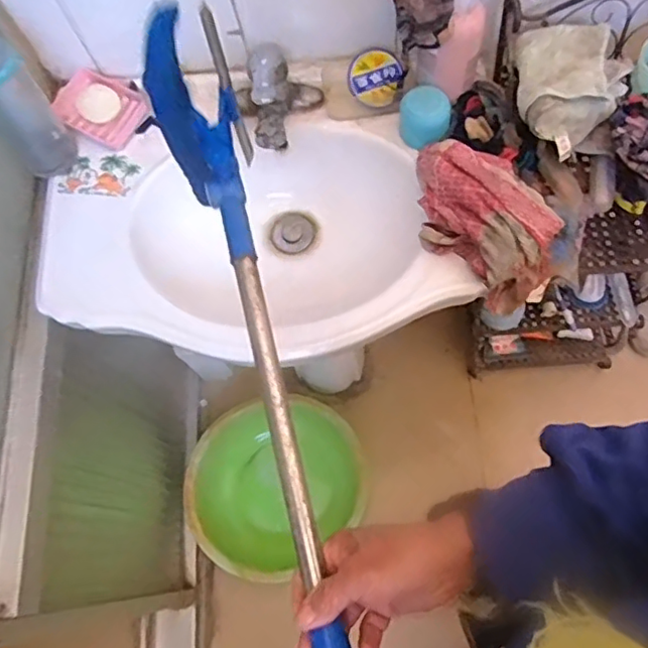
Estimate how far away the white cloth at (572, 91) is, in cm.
73.2
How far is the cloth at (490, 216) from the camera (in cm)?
70.0
